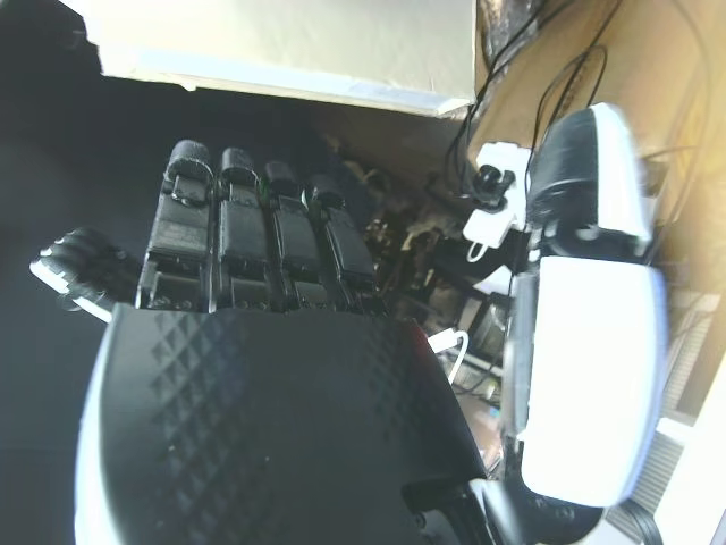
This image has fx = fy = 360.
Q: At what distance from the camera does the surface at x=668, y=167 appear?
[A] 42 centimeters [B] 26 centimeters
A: A
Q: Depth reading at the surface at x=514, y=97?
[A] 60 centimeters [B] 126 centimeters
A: A
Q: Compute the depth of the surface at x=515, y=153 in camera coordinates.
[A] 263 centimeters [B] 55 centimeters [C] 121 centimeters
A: B
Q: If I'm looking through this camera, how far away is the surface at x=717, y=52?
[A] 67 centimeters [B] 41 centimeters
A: B
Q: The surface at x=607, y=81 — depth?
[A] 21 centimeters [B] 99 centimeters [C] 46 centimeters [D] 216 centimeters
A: C
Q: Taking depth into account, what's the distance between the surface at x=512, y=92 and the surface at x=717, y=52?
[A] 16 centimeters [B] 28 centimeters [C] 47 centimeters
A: B
